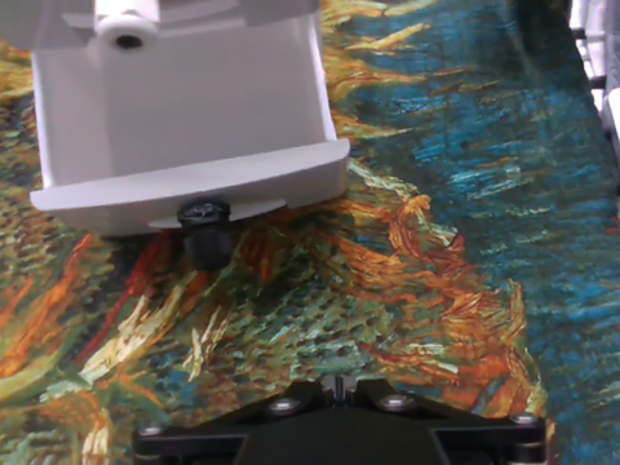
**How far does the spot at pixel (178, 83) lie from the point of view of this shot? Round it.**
41 cm.

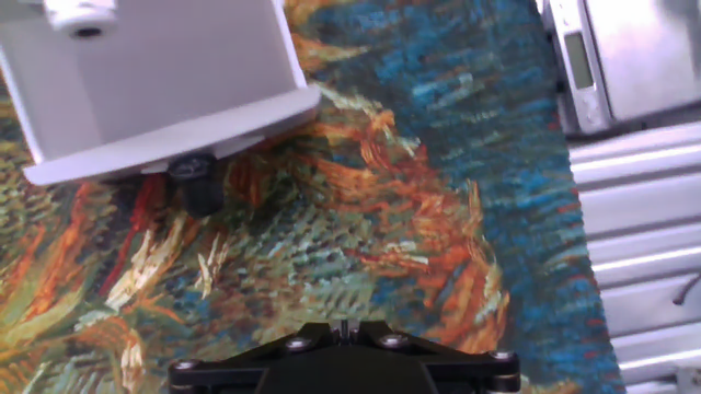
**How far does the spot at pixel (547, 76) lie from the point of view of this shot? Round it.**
40 cm.

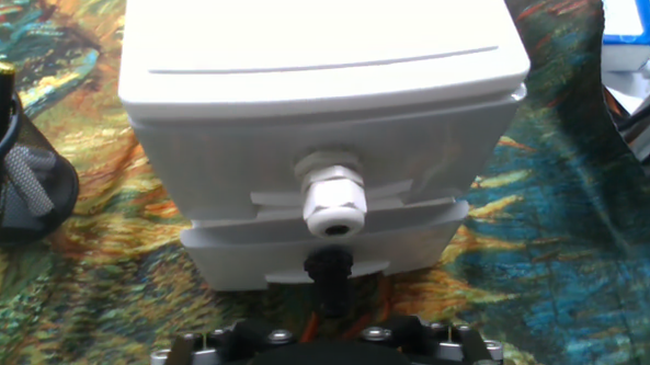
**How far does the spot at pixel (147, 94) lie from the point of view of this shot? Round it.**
19 cm.

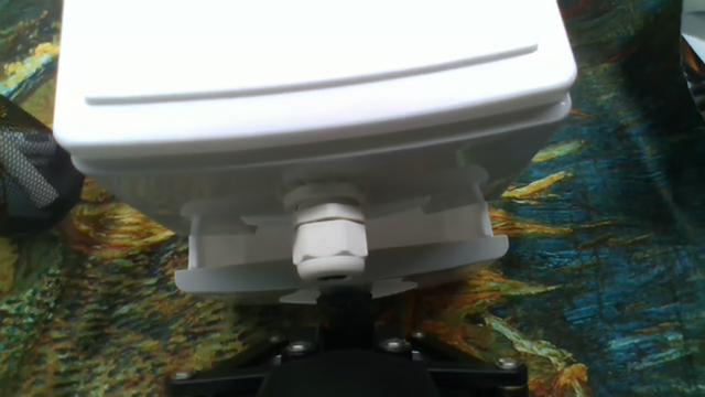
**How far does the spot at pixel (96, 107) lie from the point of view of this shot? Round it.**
16 cm.

